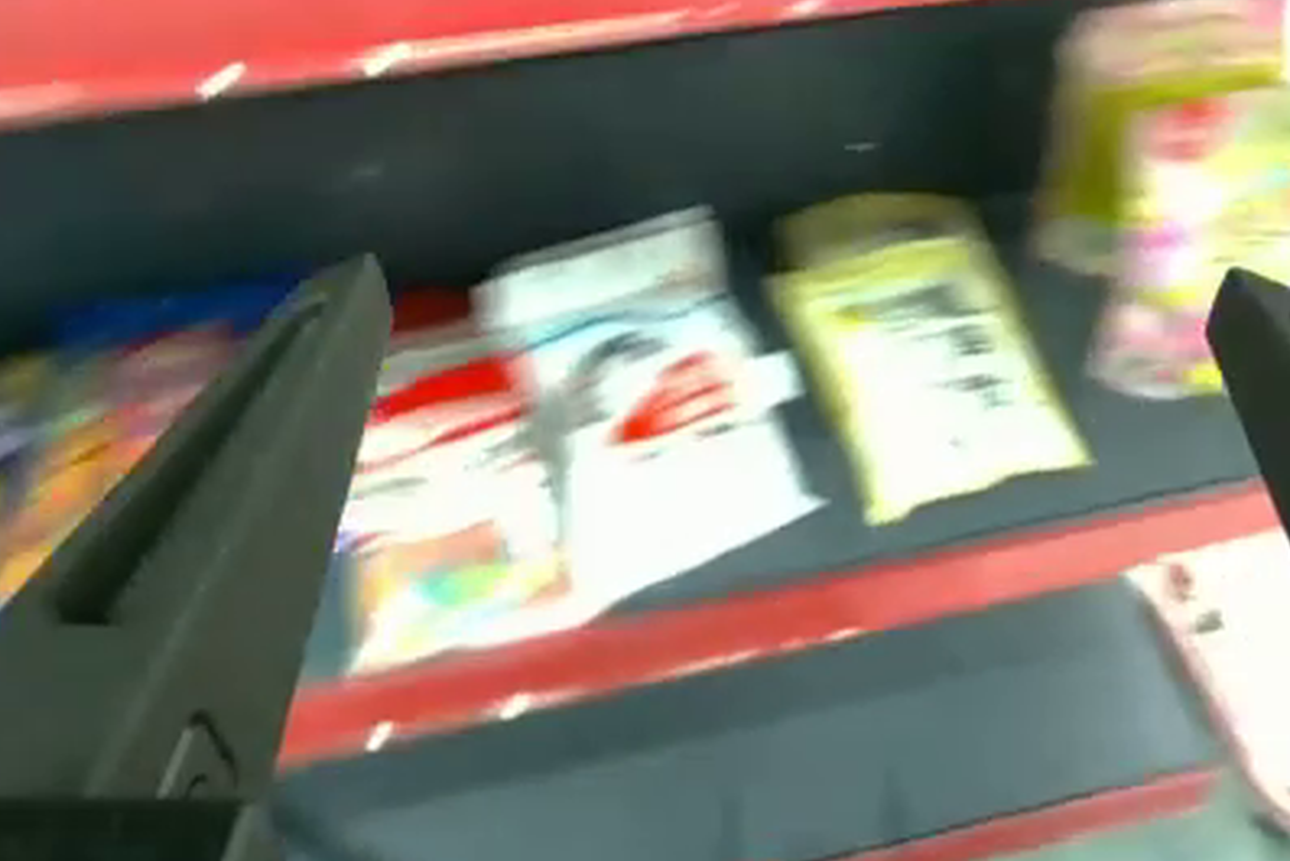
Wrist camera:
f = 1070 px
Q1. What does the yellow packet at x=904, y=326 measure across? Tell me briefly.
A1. Probably around 13.6 centimeters.

